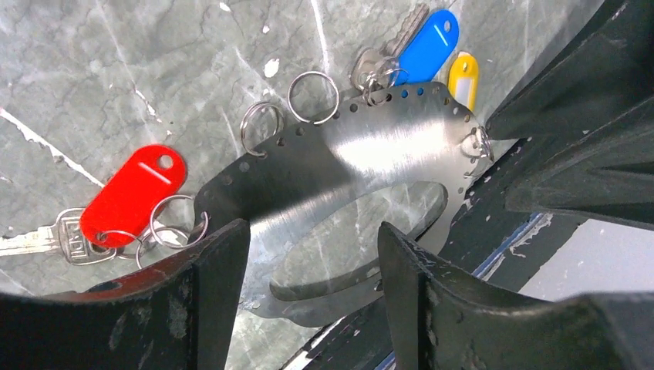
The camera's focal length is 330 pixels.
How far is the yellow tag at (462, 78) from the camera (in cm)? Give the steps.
True span ≈ 2.6 cm
Edges: (459, 102), (467, 53)
Span in the image = √((467 - 459)² + (102 - 53)²) = 50 px
Depth = focal length · true span / span in the image = 330 · 2.6 / 50 = 17.2 cm
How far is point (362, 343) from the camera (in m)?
0.220
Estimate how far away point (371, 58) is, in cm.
15.9
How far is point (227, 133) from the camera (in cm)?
14.5
